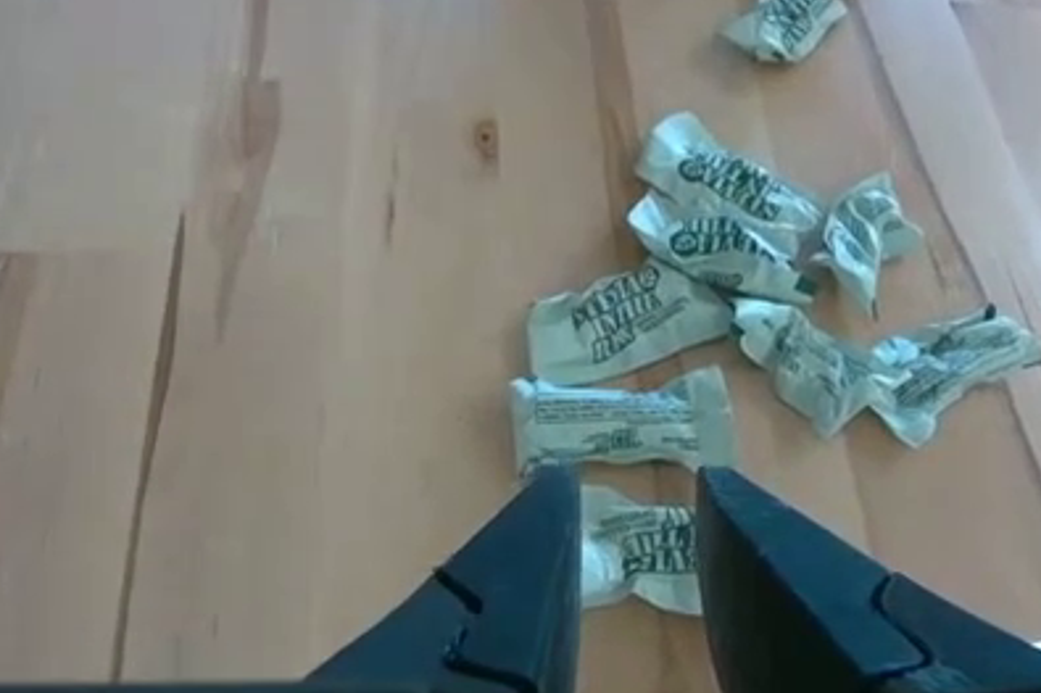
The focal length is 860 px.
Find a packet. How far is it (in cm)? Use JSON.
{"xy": [575, 425], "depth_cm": 20.7}
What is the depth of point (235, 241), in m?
0.230
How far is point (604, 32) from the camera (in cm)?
28.8
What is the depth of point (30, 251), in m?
0.219
